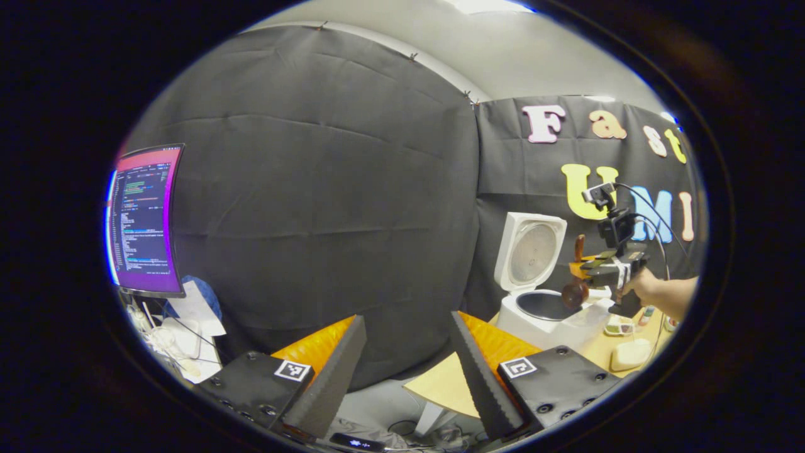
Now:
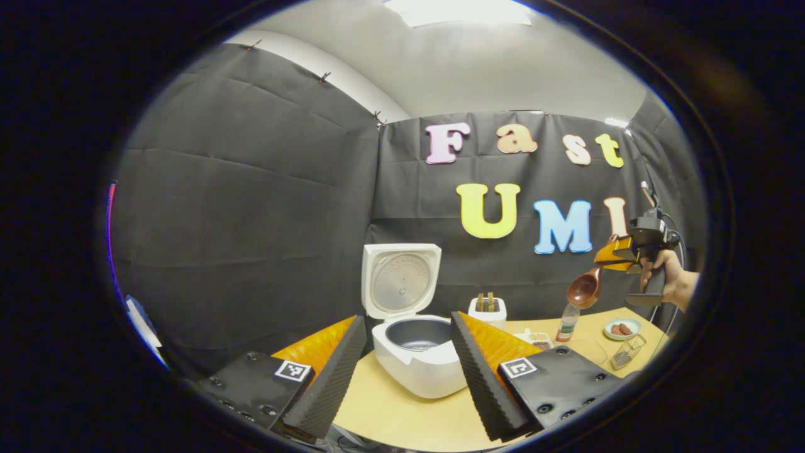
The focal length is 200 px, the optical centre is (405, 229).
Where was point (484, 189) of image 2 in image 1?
[587, 170]
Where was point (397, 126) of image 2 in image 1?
[492, 105]
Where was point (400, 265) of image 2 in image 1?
[536, 235]
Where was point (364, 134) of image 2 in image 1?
[461, 111]
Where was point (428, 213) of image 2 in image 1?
[535, 190]
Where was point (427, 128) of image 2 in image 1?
[524, 108]
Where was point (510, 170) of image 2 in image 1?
[607, 154]
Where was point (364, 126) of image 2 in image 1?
[459, 104]
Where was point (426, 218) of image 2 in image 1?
[534, 195]
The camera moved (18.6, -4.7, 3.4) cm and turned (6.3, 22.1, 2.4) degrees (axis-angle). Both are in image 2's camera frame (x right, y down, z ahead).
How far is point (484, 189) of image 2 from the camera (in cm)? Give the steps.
Match in image 1: (587, 170)
Lens distortion: too large to triangulate
Estimated depth ~ 102.5 cm
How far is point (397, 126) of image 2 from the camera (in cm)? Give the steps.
Match in image 1: (492, 105)
Lens distortion: too large to triangulate
Estimated depth ~ 138.7 cm
